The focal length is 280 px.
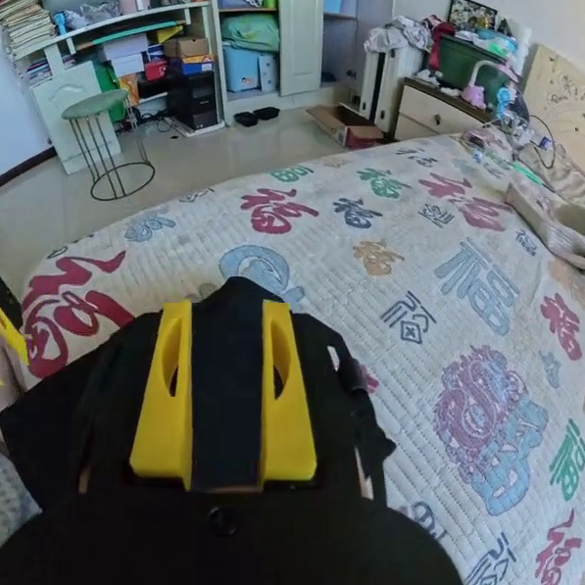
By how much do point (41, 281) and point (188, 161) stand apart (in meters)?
1.439

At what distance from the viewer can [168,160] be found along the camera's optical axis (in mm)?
1472

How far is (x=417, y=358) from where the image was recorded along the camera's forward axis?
1.020 feet

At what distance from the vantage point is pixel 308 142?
1.715 m

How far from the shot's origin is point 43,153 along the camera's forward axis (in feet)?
4.858

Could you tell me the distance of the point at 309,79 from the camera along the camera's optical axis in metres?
1.908

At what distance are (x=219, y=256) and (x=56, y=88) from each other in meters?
1.744

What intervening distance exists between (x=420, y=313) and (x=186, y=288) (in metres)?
0.303

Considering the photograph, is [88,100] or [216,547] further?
[88,100]

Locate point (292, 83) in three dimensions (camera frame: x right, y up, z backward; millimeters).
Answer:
(91, 1632, -1856)

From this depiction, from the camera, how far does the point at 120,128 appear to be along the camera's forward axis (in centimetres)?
166.7

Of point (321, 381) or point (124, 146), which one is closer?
point (321, 381)

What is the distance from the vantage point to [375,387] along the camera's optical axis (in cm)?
28.7

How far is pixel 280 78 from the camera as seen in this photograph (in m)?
1.775

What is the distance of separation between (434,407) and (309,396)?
27.1 centimetres

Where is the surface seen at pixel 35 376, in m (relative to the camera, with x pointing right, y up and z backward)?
(-0.311, -0.104, -0.229)

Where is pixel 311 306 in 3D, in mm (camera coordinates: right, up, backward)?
(23, -17, -343)

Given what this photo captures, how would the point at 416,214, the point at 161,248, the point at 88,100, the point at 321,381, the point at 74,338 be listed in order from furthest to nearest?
the point at 88,100
the point at 416,214
the point at 161,248
the point at 74,338
the point at 321,381

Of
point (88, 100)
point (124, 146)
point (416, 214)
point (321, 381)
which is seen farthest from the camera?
point (124, 146)

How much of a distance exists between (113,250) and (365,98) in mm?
1997

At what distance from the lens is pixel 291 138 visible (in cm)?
173.3

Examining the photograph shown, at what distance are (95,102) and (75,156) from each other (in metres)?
0.623

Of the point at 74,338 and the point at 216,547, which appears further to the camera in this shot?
the point at 74,338
